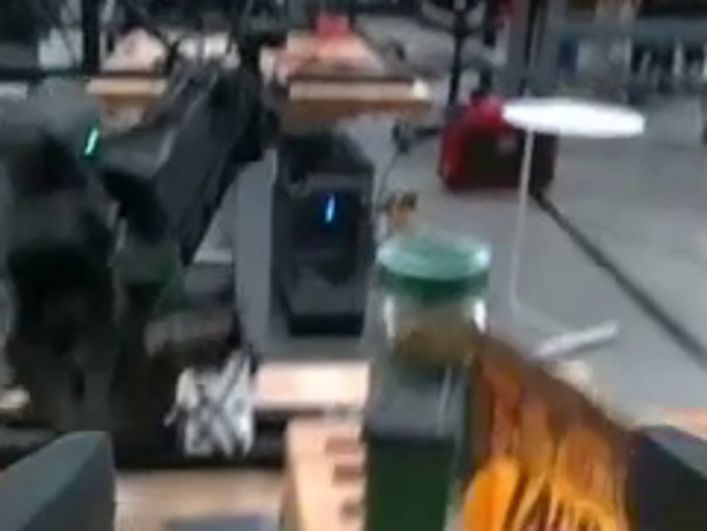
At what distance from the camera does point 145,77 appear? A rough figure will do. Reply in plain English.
The depth is 2.2 m.

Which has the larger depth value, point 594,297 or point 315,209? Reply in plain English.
Farther: point 594,297

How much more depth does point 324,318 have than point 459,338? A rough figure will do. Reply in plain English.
Estimated 2.5 m.

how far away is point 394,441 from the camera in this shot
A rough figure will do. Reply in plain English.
Its depth is about 0.3 m.

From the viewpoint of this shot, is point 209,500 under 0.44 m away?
No

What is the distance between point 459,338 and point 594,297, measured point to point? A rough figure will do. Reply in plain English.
Roughly 3.0 m.

